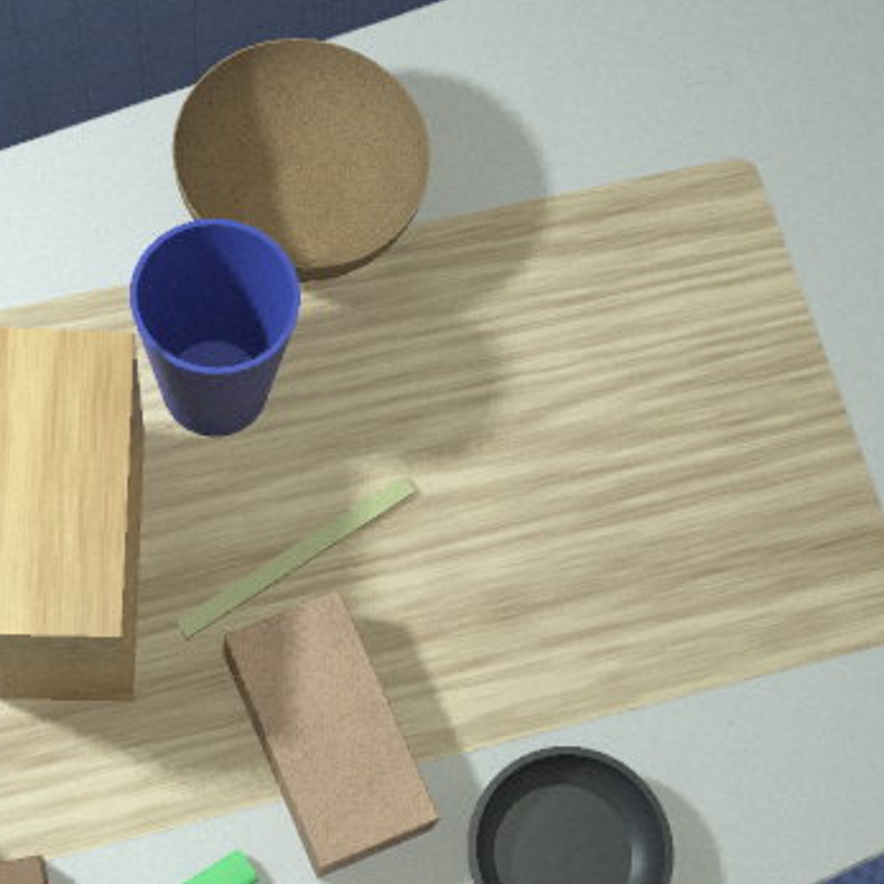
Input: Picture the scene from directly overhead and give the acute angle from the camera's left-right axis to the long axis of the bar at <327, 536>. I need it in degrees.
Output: 36
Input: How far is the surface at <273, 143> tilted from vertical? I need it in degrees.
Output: 43
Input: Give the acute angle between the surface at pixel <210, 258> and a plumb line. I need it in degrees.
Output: 6
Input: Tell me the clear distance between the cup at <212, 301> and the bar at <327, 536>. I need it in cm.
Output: 6.6
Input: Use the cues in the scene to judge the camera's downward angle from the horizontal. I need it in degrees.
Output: 68
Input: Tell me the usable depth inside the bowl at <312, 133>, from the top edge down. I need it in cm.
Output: 6.5
